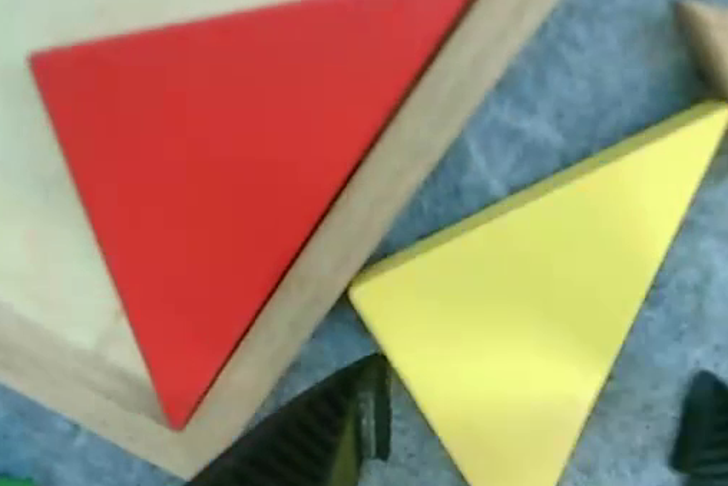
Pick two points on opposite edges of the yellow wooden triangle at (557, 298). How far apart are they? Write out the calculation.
Physical size: about 3.7 cm
Edges: (429, 237), (628, 332)
Size in the image = sqrt((628 - 429)^2 + (332 - 237)^2) = 221 px
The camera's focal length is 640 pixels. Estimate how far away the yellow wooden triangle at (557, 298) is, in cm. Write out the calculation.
Depth = focal length * physical size / size in the image = 640 * 3.7 / 221 = 10.7 cm
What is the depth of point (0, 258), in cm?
11.4
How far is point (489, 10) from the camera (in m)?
0.096
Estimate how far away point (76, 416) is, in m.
0.119
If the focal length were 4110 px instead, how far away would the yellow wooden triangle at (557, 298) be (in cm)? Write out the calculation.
Depth = focal length * physical size / size in the image = 4110 * 3.7 / 221 = 68.8 cm
